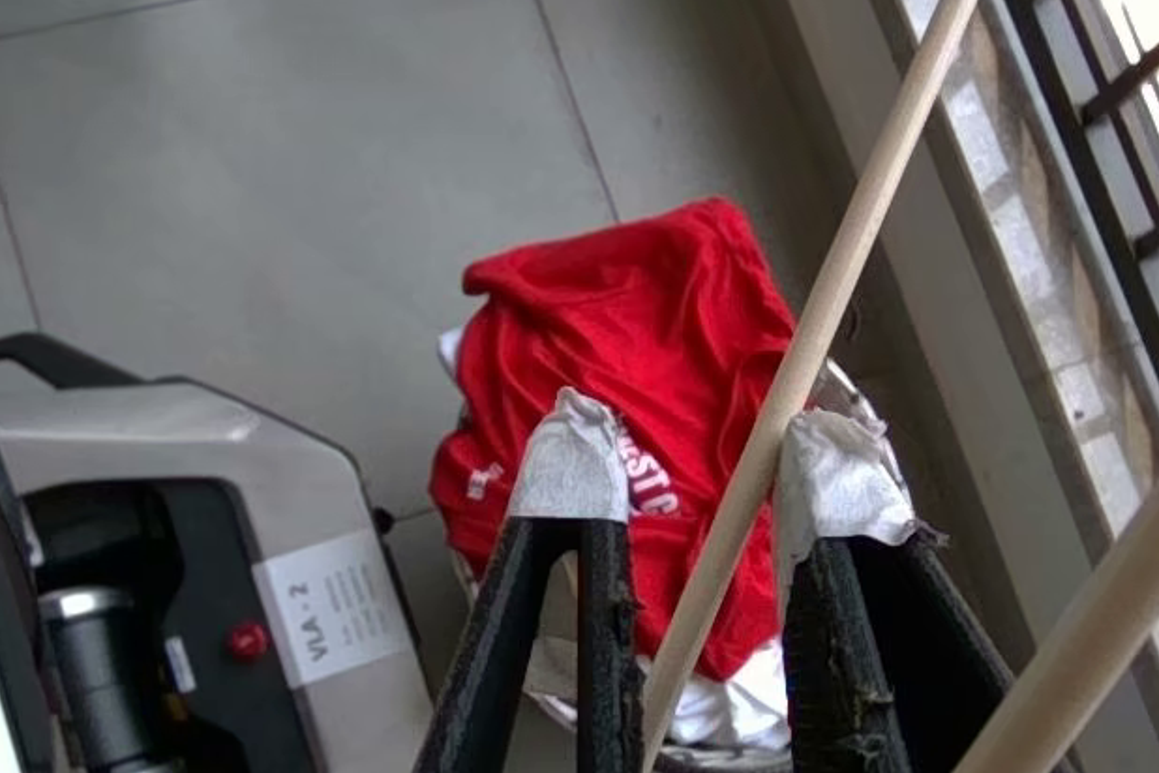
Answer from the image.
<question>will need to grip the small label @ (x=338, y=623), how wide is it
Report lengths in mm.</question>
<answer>100 millimetres</answer>
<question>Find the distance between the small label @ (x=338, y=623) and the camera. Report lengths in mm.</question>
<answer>972 millimetres</answer>
